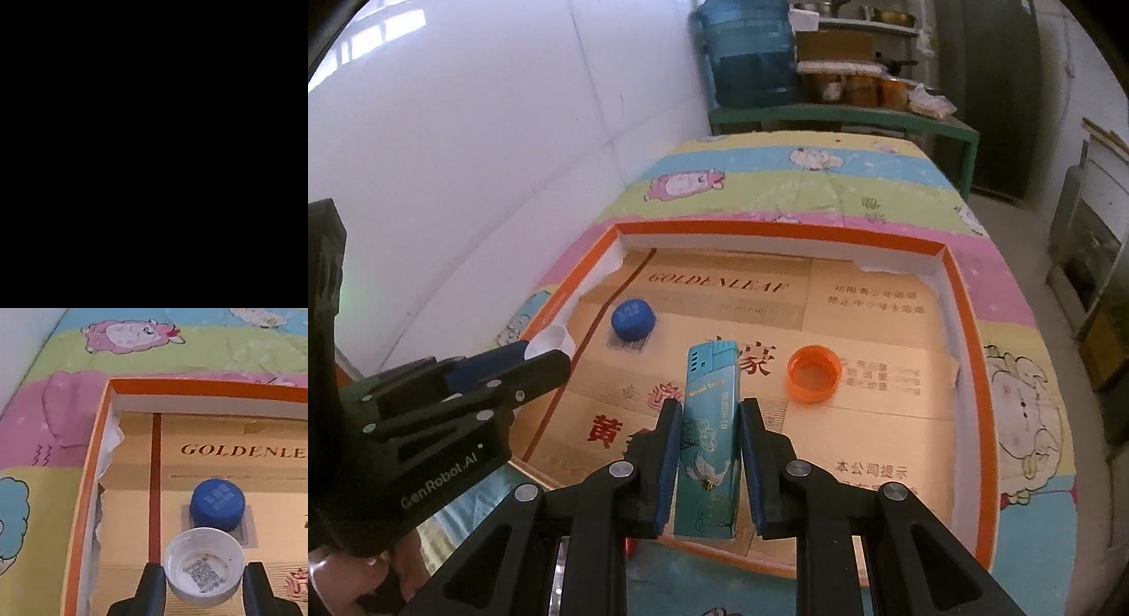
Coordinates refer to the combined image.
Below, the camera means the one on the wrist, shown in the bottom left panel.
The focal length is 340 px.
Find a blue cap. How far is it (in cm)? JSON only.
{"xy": [218, 505], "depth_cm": 18.1}
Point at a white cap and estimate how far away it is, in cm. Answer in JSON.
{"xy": [205, 566], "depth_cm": 12.7}
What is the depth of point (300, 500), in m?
0.208
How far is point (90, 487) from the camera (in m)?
0.177
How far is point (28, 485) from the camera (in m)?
0.201
